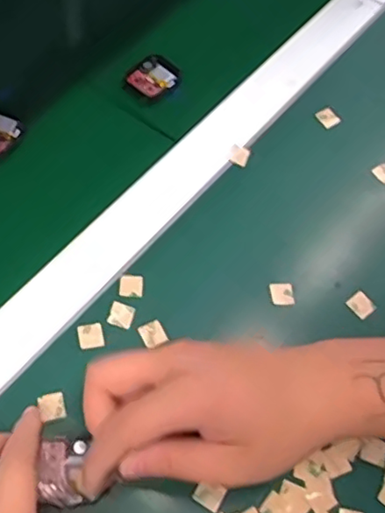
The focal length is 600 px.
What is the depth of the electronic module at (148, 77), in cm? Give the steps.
Edges: (137, 94), (170, 61)
Actual size ~ 3.9 cm
Size in pixels = sqrt((170 - 137)**2 + (94 - 61)**2) = 47 px
Depth = focal length * actual size / size in pixels = 600 * 3.9 / 47 = 49.8 cm
